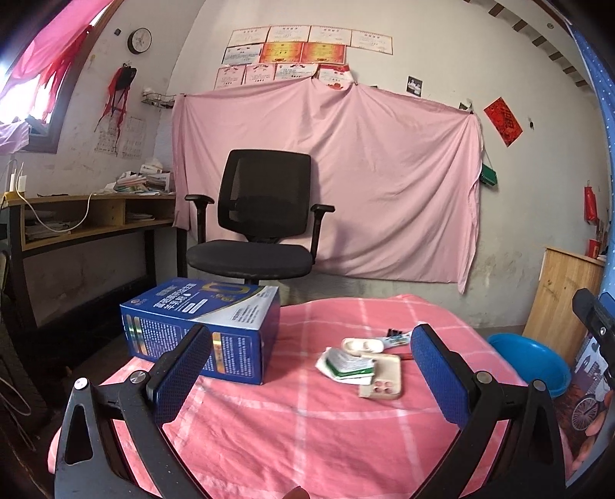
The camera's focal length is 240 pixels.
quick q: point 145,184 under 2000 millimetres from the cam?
Yes.
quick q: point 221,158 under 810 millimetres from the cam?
No.
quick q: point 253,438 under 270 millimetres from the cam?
Yes.
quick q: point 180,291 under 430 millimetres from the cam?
Yes.
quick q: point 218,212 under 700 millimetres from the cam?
No.
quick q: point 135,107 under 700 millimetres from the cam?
No.
